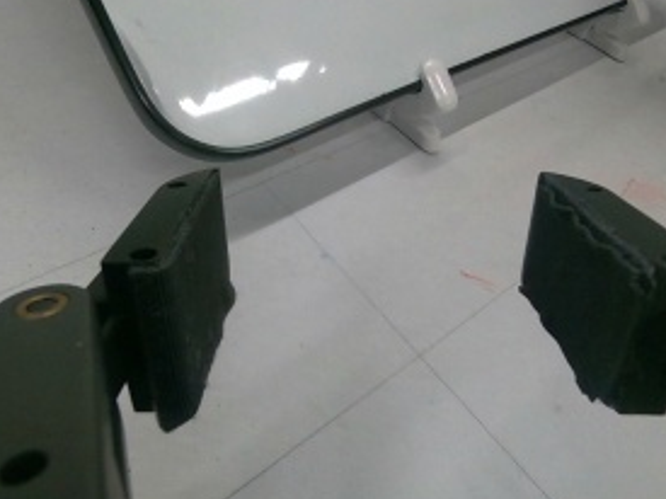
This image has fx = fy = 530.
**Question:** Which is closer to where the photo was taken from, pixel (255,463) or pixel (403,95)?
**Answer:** pixel (255,463)

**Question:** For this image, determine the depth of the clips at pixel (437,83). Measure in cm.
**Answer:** 21.4

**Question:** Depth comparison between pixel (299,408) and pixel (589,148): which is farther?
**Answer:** pixel (589,148)

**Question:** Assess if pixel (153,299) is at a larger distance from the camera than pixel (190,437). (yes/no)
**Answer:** no

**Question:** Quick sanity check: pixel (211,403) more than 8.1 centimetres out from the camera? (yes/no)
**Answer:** yes

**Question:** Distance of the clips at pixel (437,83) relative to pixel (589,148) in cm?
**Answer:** 9.9

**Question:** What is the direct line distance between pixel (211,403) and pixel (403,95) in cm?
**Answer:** 13.7

